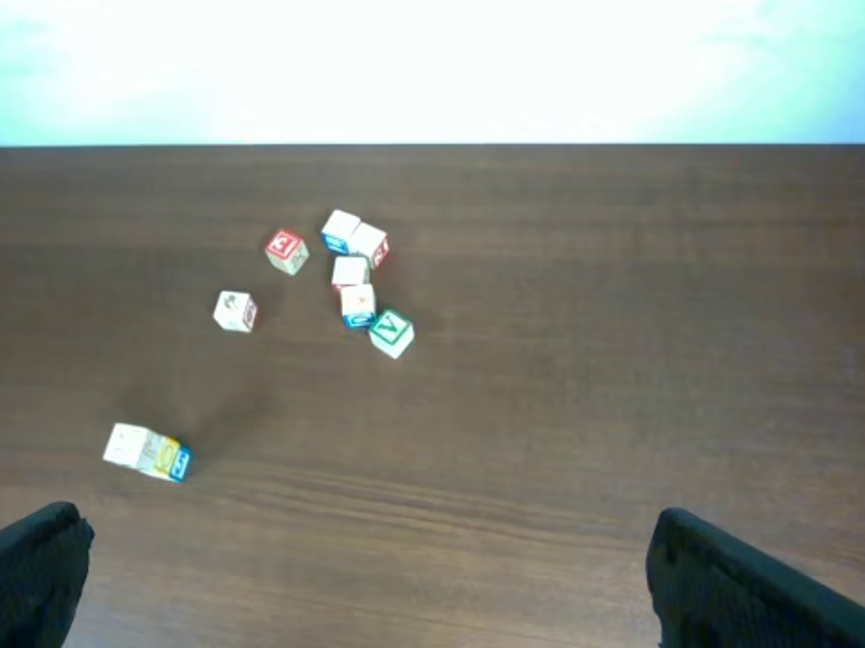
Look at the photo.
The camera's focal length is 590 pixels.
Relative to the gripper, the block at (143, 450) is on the left.
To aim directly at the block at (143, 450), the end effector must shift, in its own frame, down.
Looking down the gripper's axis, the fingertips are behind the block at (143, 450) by 31.1 centimeters.
